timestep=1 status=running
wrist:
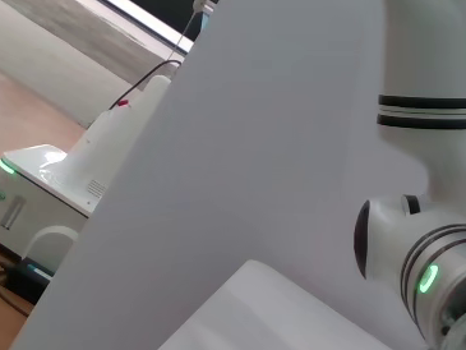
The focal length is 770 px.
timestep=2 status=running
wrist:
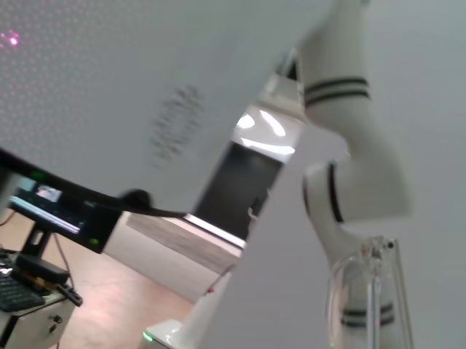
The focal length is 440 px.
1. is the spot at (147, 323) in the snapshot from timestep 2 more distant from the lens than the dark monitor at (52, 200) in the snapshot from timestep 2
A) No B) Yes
B
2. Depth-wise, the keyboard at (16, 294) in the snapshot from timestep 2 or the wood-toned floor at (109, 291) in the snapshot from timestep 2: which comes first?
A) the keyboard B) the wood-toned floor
A
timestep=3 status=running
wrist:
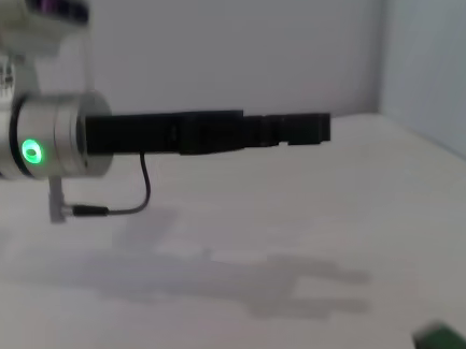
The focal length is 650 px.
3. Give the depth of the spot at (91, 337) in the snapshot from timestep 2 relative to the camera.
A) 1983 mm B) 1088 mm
A
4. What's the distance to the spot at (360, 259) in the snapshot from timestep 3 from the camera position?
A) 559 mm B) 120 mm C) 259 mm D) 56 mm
A
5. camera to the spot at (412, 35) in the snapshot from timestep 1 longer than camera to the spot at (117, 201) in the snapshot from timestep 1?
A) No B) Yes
A
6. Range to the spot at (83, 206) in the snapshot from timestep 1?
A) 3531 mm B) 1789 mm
B
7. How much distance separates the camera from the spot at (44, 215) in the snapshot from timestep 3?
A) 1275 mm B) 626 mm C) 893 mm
B
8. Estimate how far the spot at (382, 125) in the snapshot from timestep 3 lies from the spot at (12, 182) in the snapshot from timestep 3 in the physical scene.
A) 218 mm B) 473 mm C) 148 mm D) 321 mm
B
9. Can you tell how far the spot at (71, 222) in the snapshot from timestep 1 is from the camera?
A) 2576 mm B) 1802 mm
B
